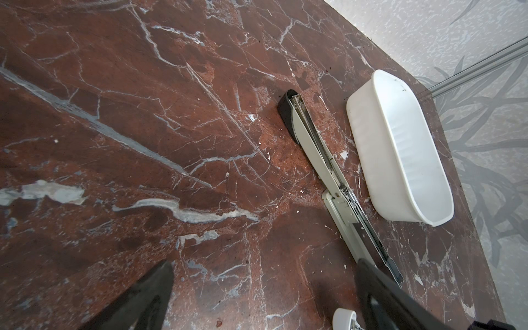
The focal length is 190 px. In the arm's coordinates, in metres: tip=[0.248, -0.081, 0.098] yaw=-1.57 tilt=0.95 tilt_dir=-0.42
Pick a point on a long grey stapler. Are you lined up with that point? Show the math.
Long grey stapler: at (314, 148)
Spot straight below the gripper: (211, 258)
Offset right in the picture ≈ 0.117 m
Offset up in the picture ≈ 0.118 m
Picture right, in the arm's axes = (cos(yaw), sin(yaw)) = (cos(-1.57), sin(-1.57)) = (0.001, -1.000)
Picture up, in the arm's axes = (-sin(yaw), cos(yaw)) = (1.000, 0.001)
Move = offset right × picture right + offset up × picture up = 0.117 × (0.001, -1.000) + 0.118 × (1.000, 0.001) = (0.118, -0.117) m
Target = tip + move = (0.248, -0.081) + (0.118, -0.117) = (0.366, -0.198) m
Length of the move = √(0.118² + (-0.117)²) = 0.166 m
Lined up (within 0.02 m)? 0.166 ≥ 0.02, so no
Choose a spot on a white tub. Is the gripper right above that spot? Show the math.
White tub: at (368, 148)
Spot straight below the gripper: (211, 258)
Offset right in the picture ≈ 0.240 m
Offset up in the picture ≈ 0.145 m
Picture right, in the arm's axes = (cos(yaw), sin(yaw)) = (cos(-1.57), sin(-1.57)) = (0.001, -1.000)
Picture up, in the arm's axes = (-sin(yaw), cos(yaw)) = (1.000, 0.001)
Move = offset right × picture right + offset up × picture up = 0.240 × (0.001, -1.000) + 0.145 × (1.000, 0.001) = (0.145, -0.240) m
Target = tip + move = (0.248, -0.081) + (0.145, -0.240) = (0.393, -0.321) m
Length of the move = √(0.145² + (-0.240)²) = 0.280 m
Lined up (within 0.02 m)? 0.280 ≥ 0.02, so no
